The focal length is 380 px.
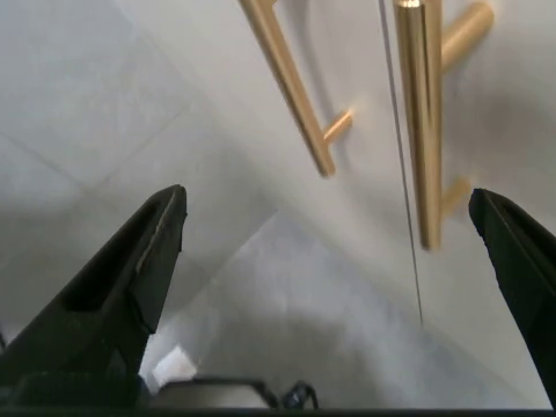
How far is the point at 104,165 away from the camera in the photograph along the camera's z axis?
55.7cm

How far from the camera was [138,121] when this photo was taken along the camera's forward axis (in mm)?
548

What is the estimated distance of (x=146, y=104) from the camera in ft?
1.79

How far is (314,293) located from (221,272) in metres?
0.23

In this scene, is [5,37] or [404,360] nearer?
[5,37]

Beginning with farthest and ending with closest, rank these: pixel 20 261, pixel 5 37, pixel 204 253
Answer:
pixel 204 253 → pixel 20 261 → pixel 5 37

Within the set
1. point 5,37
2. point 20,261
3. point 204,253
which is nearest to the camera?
point 5,37

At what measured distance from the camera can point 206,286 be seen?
0.89 meters

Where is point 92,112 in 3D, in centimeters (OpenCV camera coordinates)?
(-24.1, -12.5, 50.8)

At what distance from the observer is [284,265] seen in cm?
85.8

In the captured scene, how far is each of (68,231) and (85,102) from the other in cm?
20.6

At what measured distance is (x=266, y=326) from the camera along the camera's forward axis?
32.17 inches

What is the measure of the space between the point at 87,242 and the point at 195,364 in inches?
15.76

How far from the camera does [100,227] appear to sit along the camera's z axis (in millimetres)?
616

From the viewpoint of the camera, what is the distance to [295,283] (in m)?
0.83

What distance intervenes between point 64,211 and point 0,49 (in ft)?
0.76

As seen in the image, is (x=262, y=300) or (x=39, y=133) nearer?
(x=39, y=133)

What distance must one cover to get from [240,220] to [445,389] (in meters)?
0.49

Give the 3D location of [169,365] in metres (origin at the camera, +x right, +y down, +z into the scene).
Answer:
(-0.246, 0.360, 0.882)

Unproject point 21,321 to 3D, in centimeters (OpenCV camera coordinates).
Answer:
(-40.8, 18.0, 62.9)

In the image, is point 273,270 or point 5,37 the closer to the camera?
point 5,37

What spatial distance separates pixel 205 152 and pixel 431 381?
1.806 feet

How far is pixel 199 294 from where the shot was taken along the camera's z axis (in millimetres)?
894
